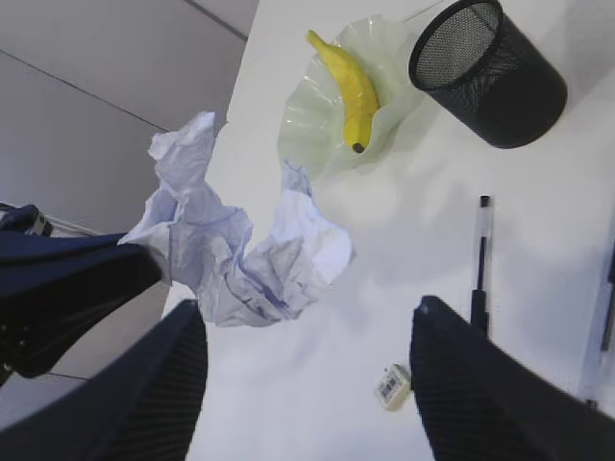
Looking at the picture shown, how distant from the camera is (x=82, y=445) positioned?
6.3 cm

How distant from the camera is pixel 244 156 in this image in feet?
2.792

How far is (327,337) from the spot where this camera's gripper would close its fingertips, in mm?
395

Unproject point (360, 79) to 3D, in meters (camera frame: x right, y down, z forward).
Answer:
(0.063, -0.165, 0.584)

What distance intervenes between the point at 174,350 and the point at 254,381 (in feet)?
1.698

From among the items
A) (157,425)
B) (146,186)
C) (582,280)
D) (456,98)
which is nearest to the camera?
(157,425)

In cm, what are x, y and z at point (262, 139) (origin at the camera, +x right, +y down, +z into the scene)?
(-8.1, -12.6, 81.4)

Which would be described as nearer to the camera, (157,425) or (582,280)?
(157,425)

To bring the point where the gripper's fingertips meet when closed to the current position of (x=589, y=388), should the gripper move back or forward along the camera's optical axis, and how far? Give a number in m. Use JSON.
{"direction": "forward", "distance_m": 0.175}

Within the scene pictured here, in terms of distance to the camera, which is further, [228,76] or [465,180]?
[228,76]

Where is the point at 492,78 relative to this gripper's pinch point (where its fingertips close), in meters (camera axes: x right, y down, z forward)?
(0.136, -0.124, 0.228)

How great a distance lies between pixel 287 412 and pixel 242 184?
0.414 metres

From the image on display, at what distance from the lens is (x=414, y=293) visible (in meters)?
0.432

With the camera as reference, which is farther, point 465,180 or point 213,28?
point 213,28

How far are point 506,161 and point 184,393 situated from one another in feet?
1.225

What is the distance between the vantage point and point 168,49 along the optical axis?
1538 millimetres

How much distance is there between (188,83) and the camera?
158.0 centimetres

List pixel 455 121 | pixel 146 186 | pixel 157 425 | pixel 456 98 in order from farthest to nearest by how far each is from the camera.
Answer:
1. pixel 146 186
2. pixel 455 121
3. pixel 456 98
4. pixel 157 425

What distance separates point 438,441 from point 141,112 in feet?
5.046

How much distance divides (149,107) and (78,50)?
0.245m

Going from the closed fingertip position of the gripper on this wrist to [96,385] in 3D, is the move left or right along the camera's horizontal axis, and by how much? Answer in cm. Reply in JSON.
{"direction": "left", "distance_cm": 3.5}

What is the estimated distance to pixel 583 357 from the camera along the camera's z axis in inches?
12.00

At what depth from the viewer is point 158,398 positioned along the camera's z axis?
86 millimetres

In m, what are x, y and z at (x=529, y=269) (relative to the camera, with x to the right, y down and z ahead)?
(0.165, 0.042, 0.355)

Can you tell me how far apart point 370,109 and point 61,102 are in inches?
44.76

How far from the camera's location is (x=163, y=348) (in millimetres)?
91

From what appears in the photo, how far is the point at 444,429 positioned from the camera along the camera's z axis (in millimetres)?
96
